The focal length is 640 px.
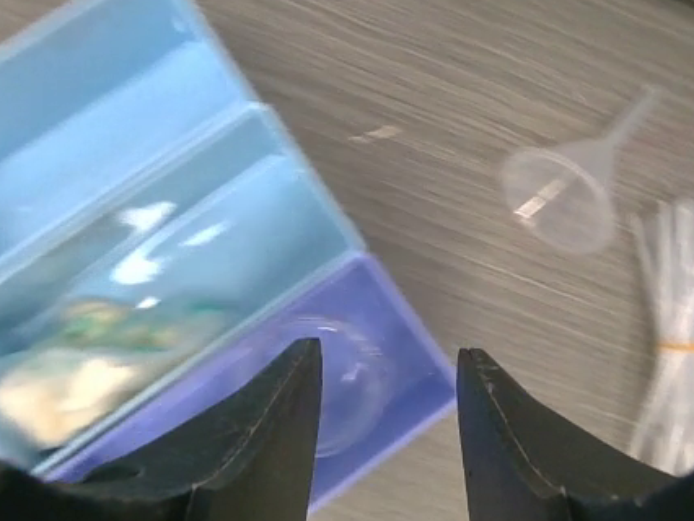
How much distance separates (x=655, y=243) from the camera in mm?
333

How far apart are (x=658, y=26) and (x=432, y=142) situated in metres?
0.144

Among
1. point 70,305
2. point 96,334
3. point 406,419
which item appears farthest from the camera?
point 70,305

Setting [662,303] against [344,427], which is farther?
[662,303]

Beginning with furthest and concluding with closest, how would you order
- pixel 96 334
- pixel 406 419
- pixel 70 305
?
pixel 70 305 → pixel 96 334 → pixel 406 419

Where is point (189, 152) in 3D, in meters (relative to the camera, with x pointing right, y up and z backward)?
(-0.064, 0.044, -0.268)

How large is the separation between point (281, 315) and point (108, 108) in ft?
0.506

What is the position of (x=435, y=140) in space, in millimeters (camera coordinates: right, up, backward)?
(47, 63, -338)

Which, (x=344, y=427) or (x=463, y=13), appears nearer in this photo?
(x=344, y=427)

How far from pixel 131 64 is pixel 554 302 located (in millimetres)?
245

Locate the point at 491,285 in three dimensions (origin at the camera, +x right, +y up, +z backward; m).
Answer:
(0.076, -0.013, -0.331)

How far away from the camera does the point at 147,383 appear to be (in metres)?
0.264

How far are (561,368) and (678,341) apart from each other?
0.060 m

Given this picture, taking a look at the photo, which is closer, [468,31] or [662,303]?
[662,303]

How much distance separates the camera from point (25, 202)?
0.330 metres

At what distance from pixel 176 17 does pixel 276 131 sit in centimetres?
9.1

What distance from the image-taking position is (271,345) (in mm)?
272

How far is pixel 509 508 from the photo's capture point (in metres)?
0.078

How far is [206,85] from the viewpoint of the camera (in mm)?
334

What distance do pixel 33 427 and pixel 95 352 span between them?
39 millimetres

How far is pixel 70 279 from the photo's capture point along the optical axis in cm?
31.8

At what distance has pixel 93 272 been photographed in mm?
326

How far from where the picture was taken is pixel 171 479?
73 mm
